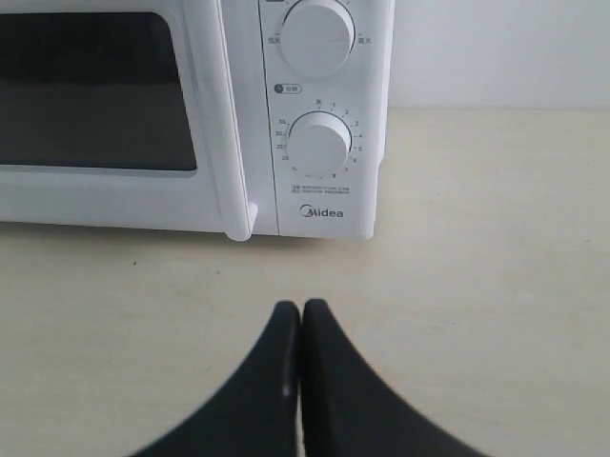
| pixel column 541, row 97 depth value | 64 centimeters |
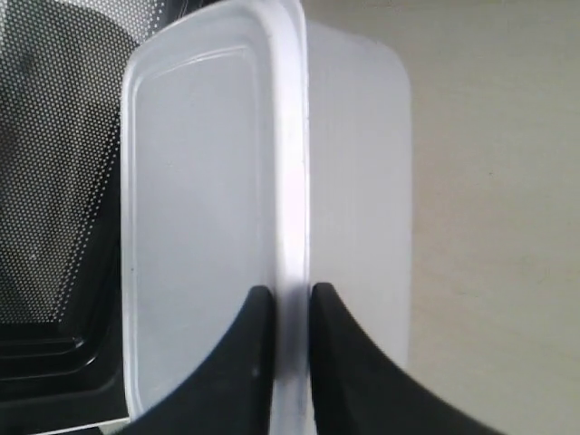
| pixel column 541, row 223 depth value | 18 centimeters |
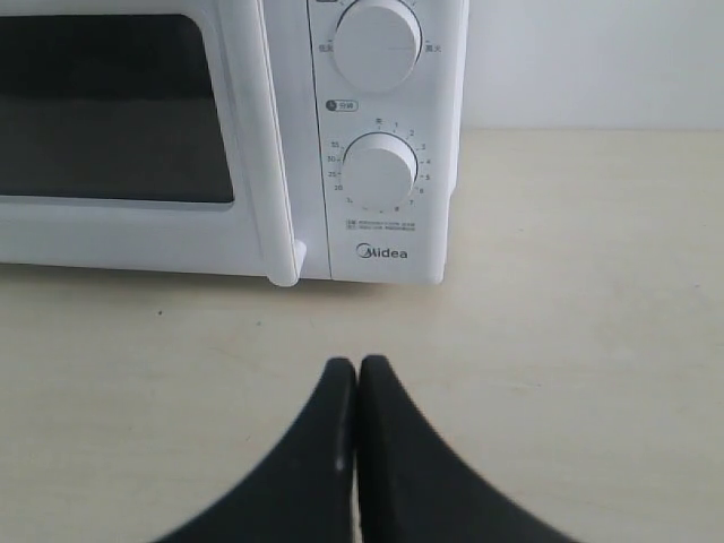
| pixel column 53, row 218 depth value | 38 centimeters |
